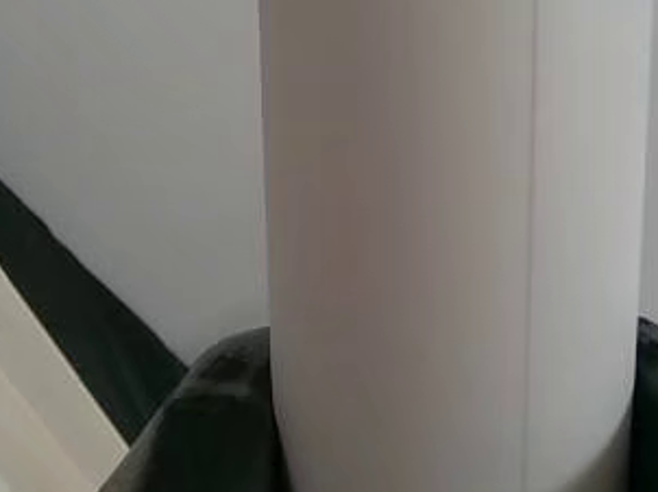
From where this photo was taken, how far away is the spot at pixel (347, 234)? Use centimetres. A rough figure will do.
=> Close to 7 centimetres.
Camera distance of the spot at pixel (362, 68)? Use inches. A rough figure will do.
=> Approximately 3 inches.
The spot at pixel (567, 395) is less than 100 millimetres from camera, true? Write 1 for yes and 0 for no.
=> 1
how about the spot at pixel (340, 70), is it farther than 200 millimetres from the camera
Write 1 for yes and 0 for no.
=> 0
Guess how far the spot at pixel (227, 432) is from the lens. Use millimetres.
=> Roughly 70 millimetres from the viewpoint.
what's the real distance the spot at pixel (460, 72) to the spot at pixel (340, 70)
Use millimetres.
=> Best guess: 9 millimetres.
